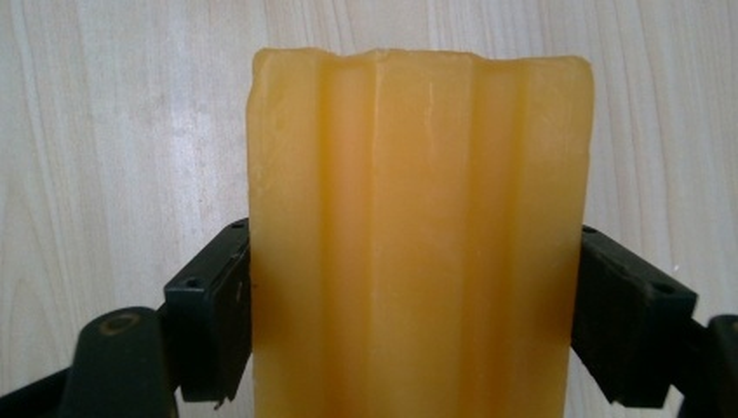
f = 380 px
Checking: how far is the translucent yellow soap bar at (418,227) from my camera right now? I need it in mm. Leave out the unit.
73
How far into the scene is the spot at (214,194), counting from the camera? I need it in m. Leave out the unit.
0.170
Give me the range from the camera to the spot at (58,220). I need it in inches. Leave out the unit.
6.5
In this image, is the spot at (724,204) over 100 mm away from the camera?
yes
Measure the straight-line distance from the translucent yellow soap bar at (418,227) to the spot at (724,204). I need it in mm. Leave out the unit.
201
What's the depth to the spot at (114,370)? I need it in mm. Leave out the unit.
54
